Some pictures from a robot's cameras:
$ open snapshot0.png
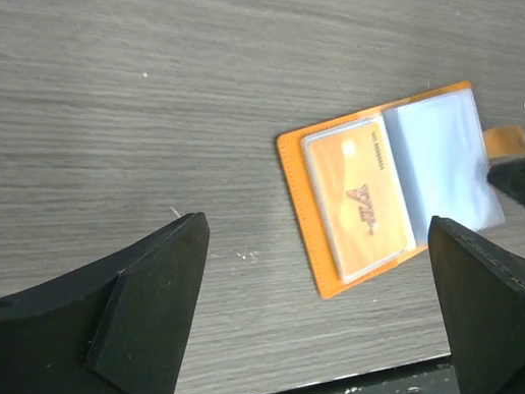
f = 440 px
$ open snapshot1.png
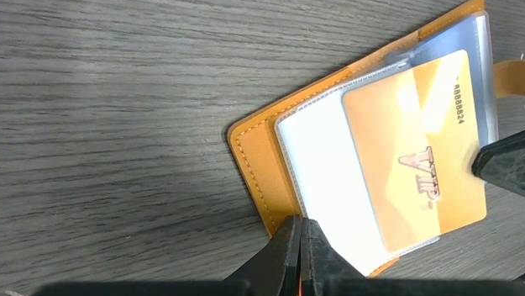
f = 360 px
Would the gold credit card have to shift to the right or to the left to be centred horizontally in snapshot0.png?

left

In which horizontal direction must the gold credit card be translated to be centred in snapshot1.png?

left

